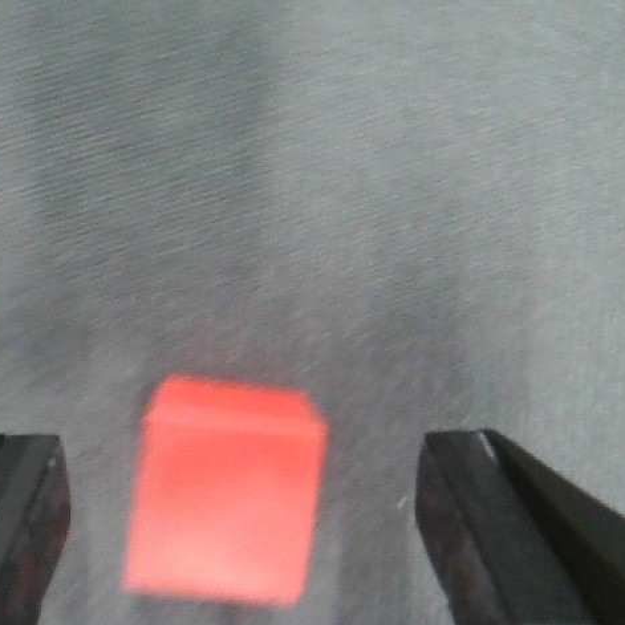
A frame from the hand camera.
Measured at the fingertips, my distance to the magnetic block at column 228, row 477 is 12 millimeters.
